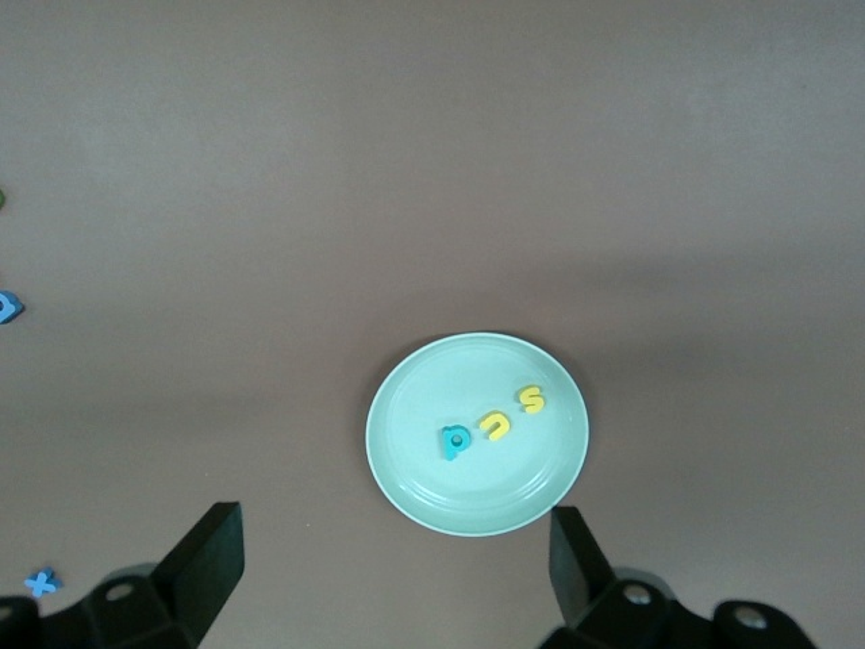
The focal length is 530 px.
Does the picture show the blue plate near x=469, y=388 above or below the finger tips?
Above.
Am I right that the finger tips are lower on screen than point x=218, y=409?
Yes.
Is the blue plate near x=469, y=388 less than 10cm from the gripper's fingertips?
No.
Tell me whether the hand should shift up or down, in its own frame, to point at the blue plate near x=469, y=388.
Down.
